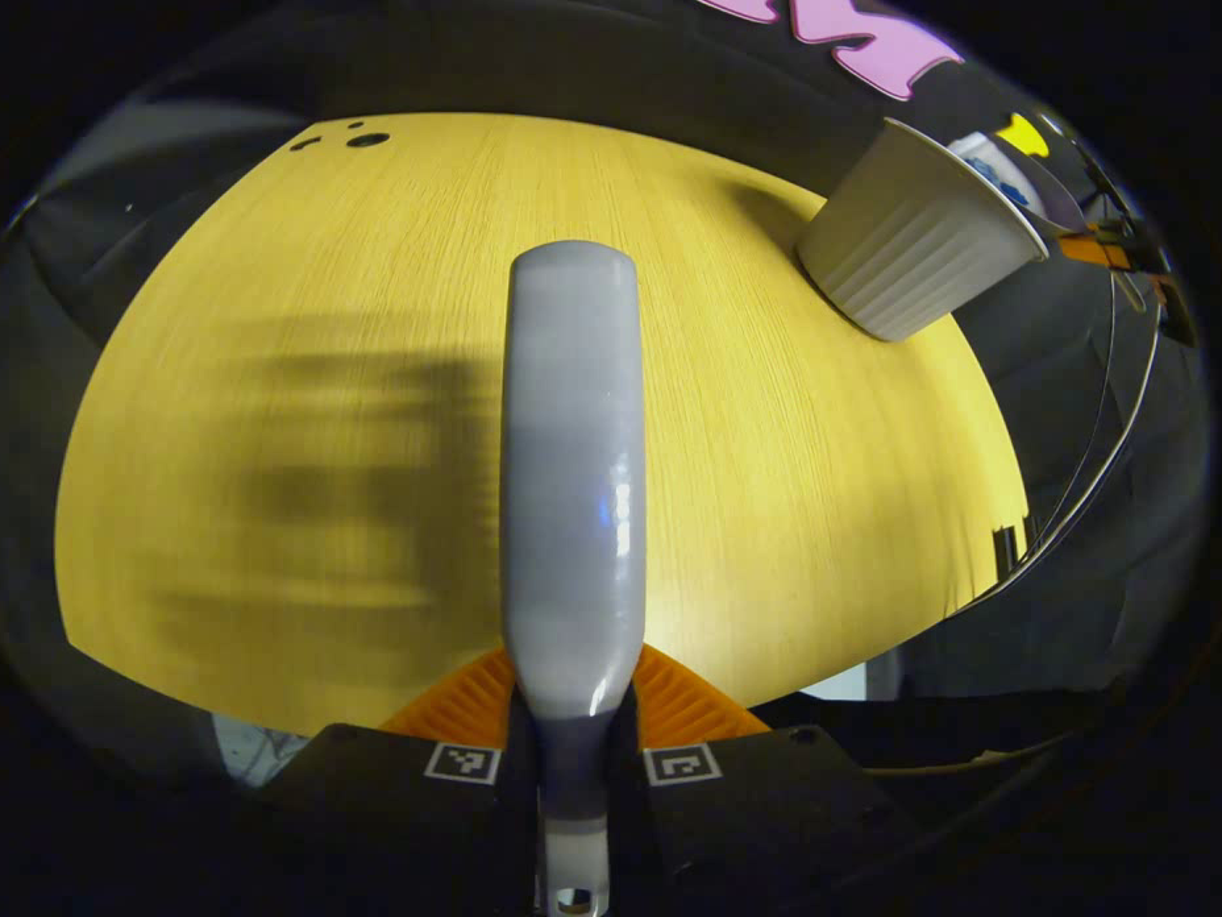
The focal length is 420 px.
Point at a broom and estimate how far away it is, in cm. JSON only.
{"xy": [573, 469], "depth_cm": 10.2}
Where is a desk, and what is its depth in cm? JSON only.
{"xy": [789, 496], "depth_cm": 24.8}
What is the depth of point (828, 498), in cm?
25.6
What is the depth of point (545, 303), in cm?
11.1
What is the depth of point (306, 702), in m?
0.143
